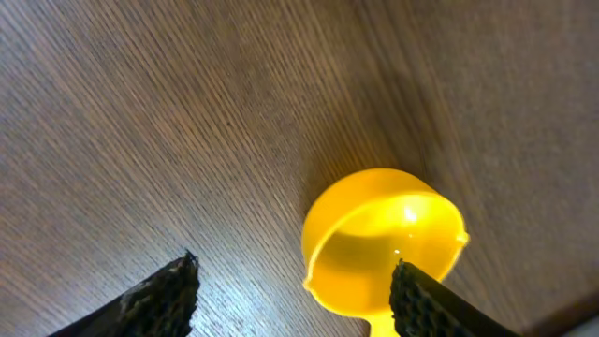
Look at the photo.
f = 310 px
**Question:** whats the distance to the orange-yellow scoop at (x=381, y=220) from the gripper fingers
**Answer:** About 6.5 cm straight-line.

